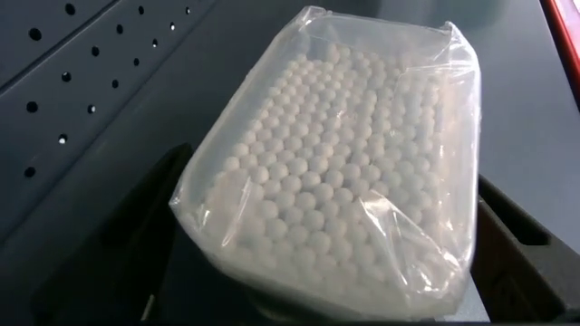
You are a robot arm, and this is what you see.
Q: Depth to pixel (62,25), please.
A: 0.149 metres from the camera.
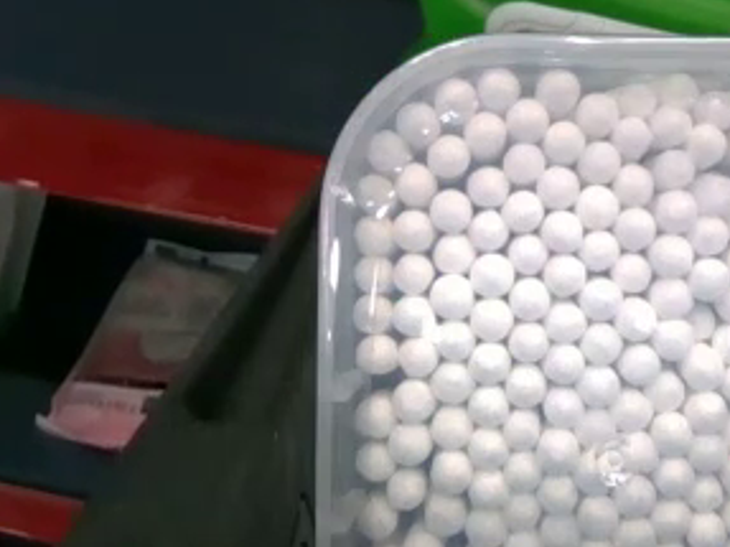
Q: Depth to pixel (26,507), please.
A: 0.745 metres from the camera.
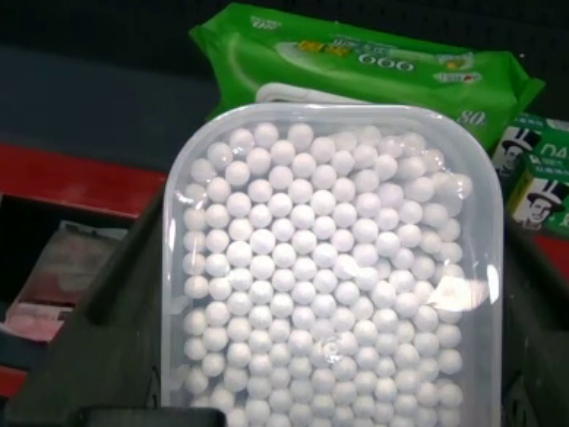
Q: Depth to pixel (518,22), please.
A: 0.541 metres from the camera.
